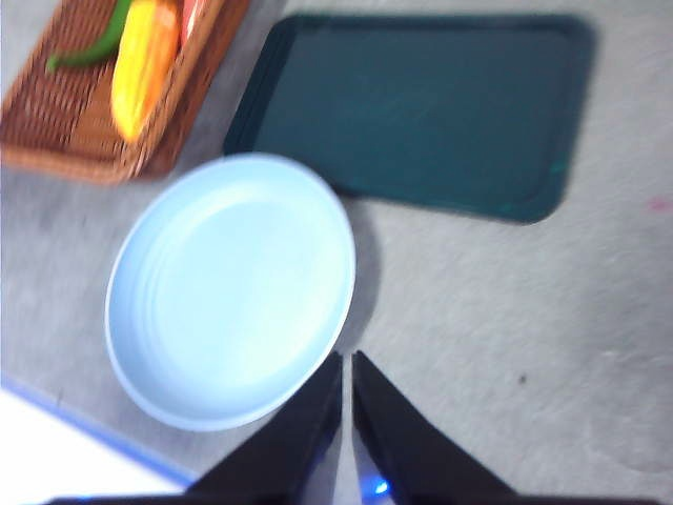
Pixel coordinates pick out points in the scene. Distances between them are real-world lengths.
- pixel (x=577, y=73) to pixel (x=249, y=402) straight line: 0.312 meters
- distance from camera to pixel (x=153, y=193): 0.418 meters
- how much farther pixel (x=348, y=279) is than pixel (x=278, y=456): 0.240 meters
